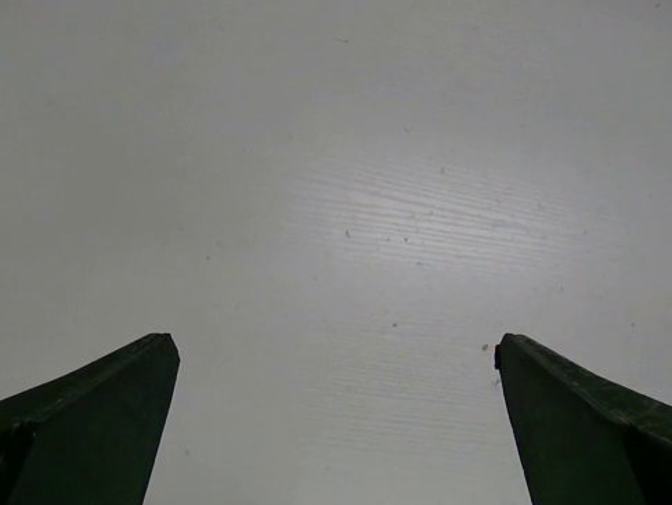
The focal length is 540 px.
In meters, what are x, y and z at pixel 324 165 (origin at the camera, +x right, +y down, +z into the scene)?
(-0.008, -0.062, 0.393)

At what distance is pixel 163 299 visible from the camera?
360 mm

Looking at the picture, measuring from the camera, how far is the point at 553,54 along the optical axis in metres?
0.441

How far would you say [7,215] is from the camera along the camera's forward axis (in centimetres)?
35.3

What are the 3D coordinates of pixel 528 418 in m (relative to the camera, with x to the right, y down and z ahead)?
(0.046, 0.039, 0.124)

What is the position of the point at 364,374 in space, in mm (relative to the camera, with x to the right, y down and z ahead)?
(20, 85, 373)

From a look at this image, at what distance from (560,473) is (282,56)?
0.361 metres

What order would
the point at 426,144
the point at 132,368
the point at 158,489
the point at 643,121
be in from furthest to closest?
1. the point at 643,121
2. the point at 426,144
3. the point at 158,489
4. the point at 132,368

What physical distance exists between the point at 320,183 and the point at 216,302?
4.35 inches

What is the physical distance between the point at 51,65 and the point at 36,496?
36.1cm

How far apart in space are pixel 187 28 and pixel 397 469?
34.3 centimetres

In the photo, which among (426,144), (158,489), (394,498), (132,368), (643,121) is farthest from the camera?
(643,121)

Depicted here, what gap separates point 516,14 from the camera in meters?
0.442

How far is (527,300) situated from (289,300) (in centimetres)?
17.9

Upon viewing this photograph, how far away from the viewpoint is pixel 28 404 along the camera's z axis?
0.094 meters

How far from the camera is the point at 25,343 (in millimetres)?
341

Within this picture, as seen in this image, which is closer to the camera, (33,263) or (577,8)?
(33,263)

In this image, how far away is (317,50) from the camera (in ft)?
1.336

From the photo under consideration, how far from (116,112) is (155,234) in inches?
3.44

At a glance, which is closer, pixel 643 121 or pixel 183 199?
pixel 183 199

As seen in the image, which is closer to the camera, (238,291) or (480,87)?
(238,291)

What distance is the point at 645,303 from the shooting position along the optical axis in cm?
41.8

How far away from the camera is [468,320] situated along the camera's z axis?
0.391 m
